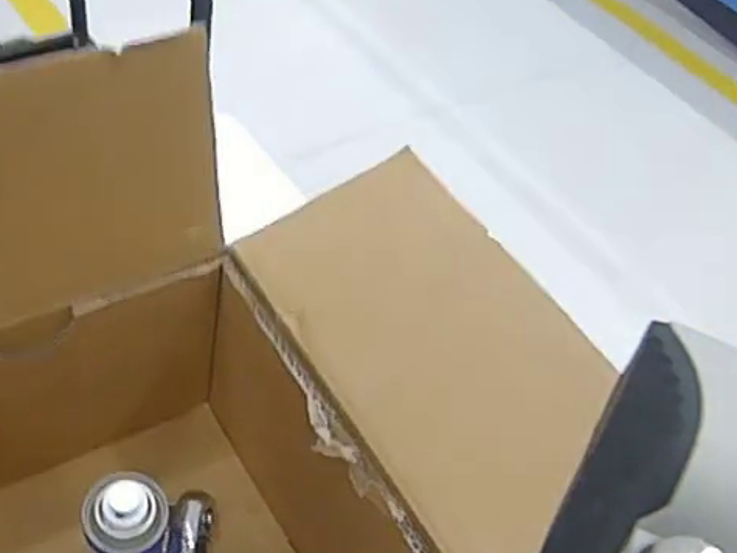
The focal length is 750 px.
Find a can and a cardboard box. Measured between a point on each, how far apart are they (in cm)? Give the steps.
Can: at (126, 513), depth ≈ 36.2 cm
Cardboard box: at (382, 404), depth ≈ 35.7 cm
Gap in the image plane ≈ 13.3 cm
Depth gap = 36.2 - 35.7 = 0.5 cm
Total distance = √(gap in the image plane² + depth gap²) = √(13.3² + 0.5²) = 13.3 cm
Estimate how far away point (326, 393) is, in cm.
36.8
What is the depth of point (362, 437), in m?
0.352
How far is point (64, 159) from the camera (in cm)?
34.5
